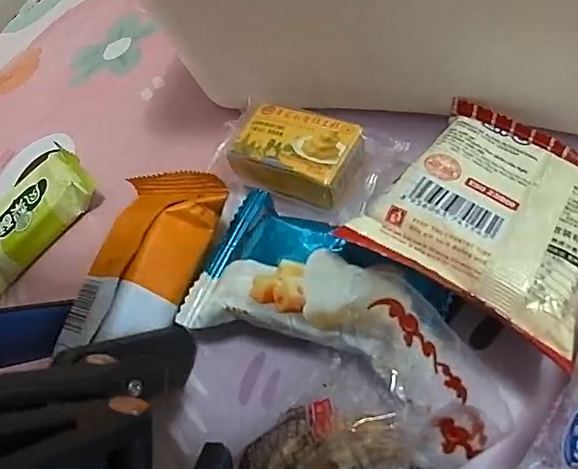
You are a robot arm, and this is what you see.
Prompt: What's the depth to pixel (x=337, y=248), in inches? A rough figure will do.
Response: About 5 in

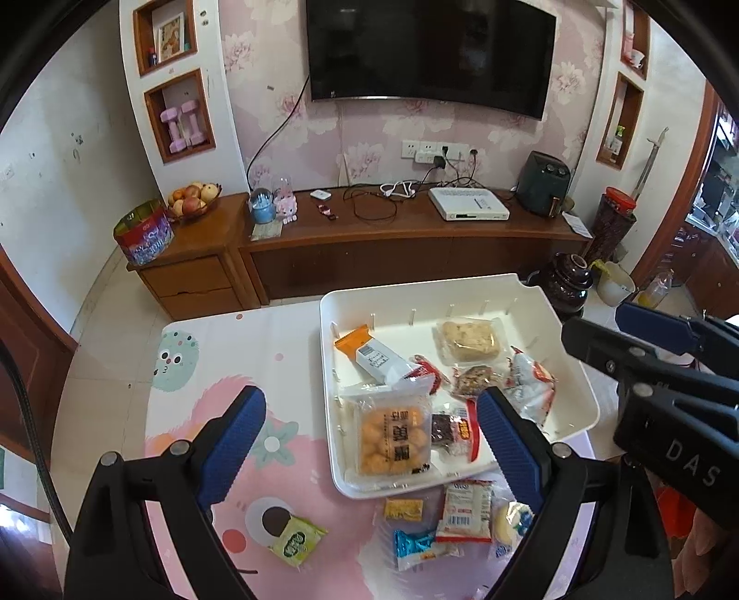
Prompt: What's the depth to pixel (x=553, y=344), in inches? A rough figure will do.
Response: About 13 in

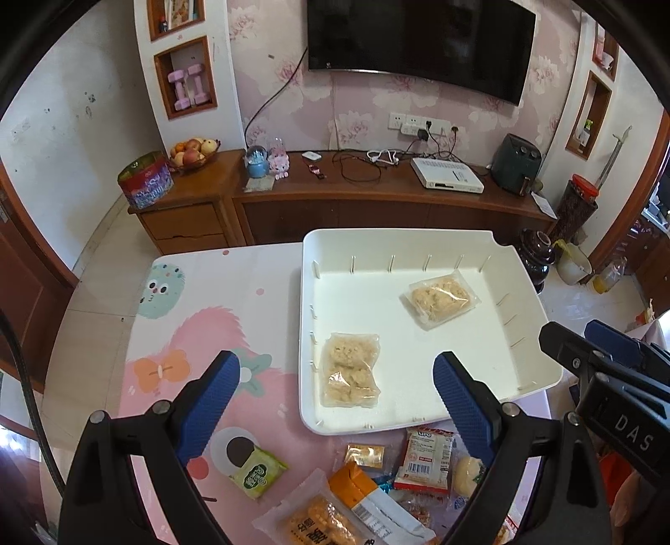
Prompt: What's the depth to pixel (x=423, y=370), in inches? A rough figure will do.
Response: About 12 in

